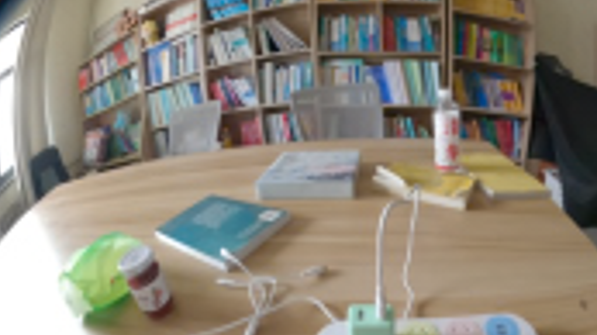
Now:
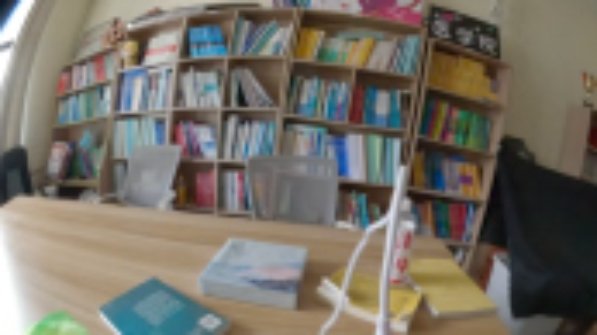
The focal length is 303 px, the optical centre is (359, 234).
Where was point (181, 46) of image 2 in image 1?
[201, 13]
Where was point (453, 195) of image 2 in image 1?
[497, 111]
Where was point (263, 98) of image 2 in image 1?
[295, 41]
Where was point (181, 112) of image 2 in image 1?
[214, 70]
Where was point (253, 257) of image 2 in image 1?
[308, 161]
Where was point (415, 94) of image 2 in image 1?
[444, 19]
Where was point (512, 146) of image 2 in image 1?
[547, 63]
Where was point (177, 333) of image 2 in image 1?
[237, 228]
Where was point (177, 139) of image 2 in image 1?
[215, 96]
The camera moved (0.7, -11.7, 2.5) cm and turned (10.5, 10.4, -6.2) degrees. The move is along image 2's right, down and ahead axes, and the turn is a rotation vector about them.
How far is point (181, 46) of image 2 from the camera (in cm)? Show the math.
Same point in image 1: (201, 13)
Lens distortion: too large to triangulate
Depth by eye ≈ 145.1 cm
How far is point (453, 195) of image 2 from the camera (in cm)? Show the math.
Same point in image 1: (497, 111)
Lens distortion: too large to triangulate
Depth by eye ≈ 198.8 cm
